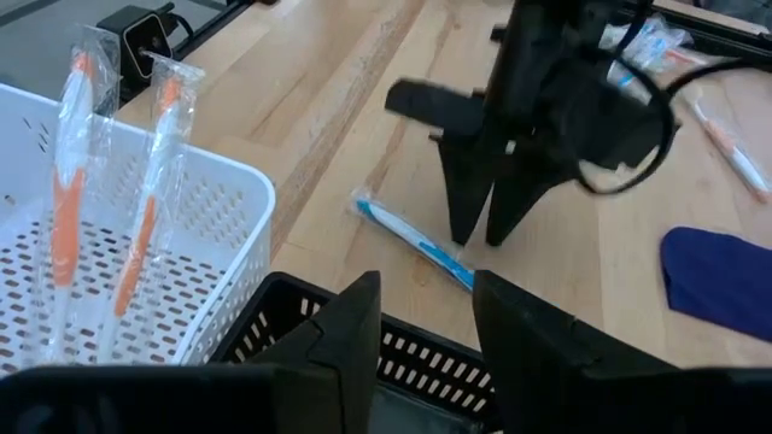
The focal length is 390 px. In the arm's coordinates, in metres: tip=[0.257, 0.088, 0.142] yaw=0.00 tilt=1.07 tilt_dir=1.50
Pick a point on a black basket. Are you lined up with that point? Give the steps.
Black basket: at (398, 350)
Spot straight below the gripper: (373, 414)
Gap right in the picture ≈ 0.009 m
Gap up in the picture ≈ 0.024 m
Picture right, in the arm's axes = (cos(yaw), sin(yaw)) = (cos(0.00), sin(0.00)) = (1.000, 0.000)
Picture up, in the arm's axes = (-sin(yaw), cos(yaw)) = (0.000, 1.000)
Move = gap right × picture right + gap up × picture up = 0.009 × (1.000, 0.000) + 0.024 × (0.000, 1.000) = (0.009, 0.024) m
Target = tip + move = (0.257, 0.088) + (0.009, 0.024) = (0.266, 0.112) m
Distance to move = √(0.009² + 0.024²) = 0.026 m
Lined up (within 0.02 m)? 0.026 ≥ 0.02, so no
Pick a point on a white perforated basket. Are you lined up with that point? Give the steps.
White perforated basket: at (229, 241)
Spot straight below the gripper: (373, 414)
Gap right in the picture ≈ -0.097 m
Gap up in the picture ≈ 0.091 m
Picture right, in the arm's axes = (cos(yaw), sin(yaw)) = (cos(0.00), sin(0.00)) = (1.000, 0.000)
Picture up, in the arm's axes = (-sin(yaw), cos(yaw)) = (0.000, 1.000)
Move = gap right × picture right + gap up × picture up = -0.097 × (1.000, 0.000) + 0.091 × (0.000, 1.000) = (-0.097, 0.091) m
Target = tip + move = (0.257, 0.088) + (-0.097, 0.091) = (0.160, 0.179) m
Distance to move = √((-0.097)² + 0.091²) = 0.133 m
Lined up (within 0.02 m)? 0.133 ≥ 0.02, so no
